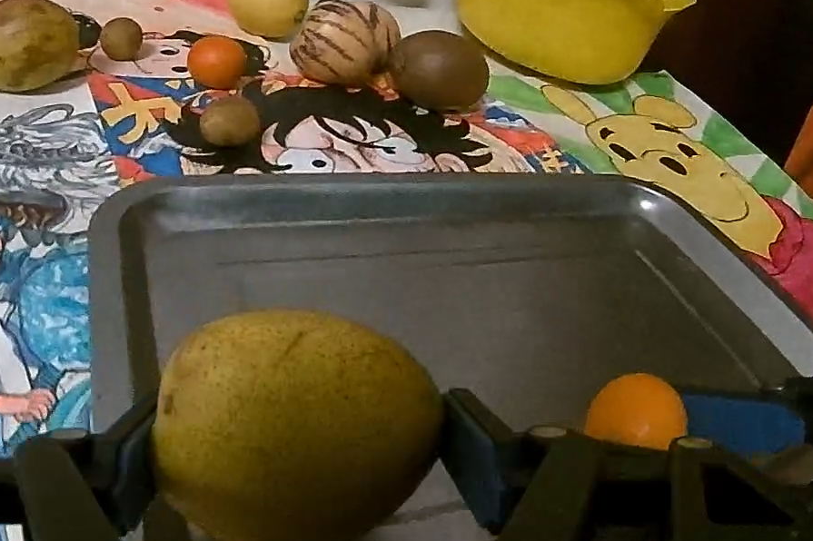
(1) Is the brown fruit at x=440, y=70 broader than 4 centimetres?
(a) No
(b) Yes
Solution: b
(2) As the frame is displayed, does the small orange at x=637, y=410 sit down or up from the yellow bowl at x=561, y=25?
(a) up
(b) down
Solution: b
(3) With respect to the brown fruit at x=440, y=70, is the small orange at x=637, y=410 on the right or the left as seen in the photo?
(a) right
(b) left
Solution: a
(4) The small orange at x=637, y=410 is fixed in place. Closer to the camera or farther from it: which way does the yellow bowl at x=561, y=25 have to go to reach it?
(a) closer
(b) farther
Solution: a
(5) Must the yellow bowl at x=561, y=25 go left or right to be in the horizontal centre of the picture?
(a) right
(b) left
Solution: b
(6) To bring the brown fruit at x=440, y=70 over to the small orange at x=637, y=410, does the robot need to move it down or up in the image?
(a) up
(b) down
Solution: b
